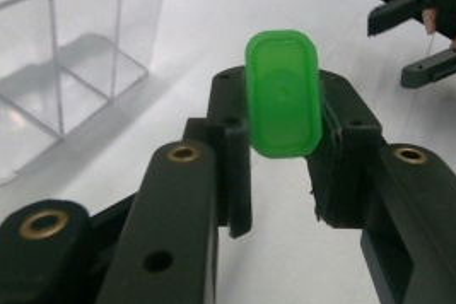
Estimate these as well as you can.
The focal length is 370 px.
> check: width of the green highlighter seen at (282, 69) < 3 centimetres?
Yes
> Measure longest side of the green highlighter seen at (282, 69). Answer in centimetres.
3.0
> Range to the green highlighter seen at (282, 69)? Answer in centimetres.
9.0
